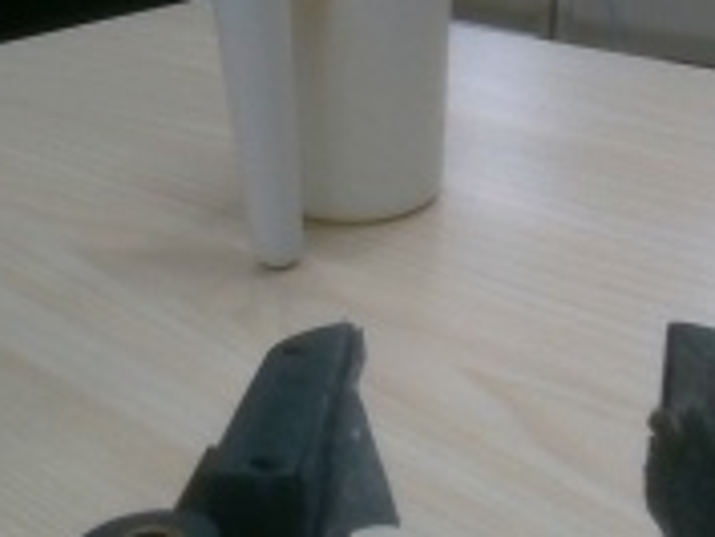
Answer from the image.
Give the depth of the point at (704,155) relative to the camera. Answer in cm. Roughly is fine. Answer in a sentence. -> The point at (704,155) sits about 38 cm away.
Seen from the camera, which is farther off, the point at (410,50) or the point at (90,163)? Answer in a sentence. -> I'd go with the point at (90,163).
Depth estimate for the point at (288,434), please. Answer in cm. Roughly is fine. Tell me briefly. -> Close to 8 cm.
